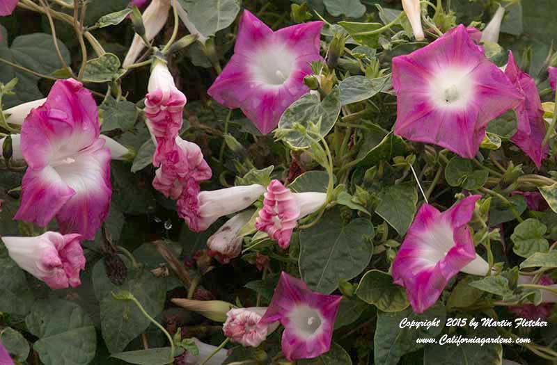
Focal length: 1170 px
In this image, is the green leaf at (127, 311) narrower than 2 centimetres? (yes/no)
no

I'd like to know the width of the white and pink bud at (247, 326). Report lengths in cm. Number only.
2.5

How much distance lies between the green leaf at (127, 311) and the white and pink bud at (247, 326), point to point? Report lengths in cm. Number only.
8.5

